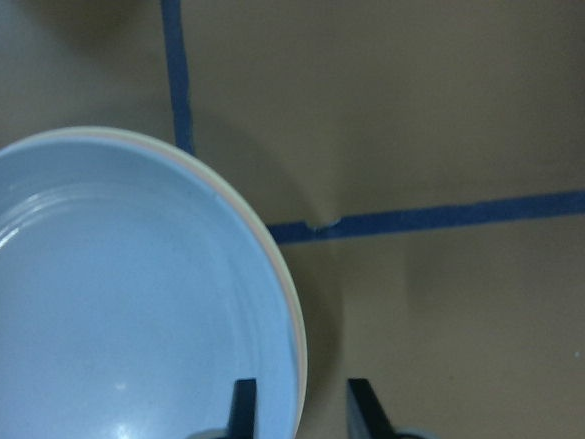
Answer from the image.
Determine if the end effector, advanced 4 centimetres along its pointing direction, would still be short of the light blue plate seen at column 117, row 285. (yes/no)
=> yes
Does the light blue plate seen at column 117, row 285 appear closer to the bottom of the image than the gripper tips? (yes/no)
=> no
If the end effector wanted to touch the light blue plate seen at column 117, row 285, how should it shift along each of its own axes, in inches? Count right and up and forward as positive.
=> (-3.3, 1.1, 2.6)
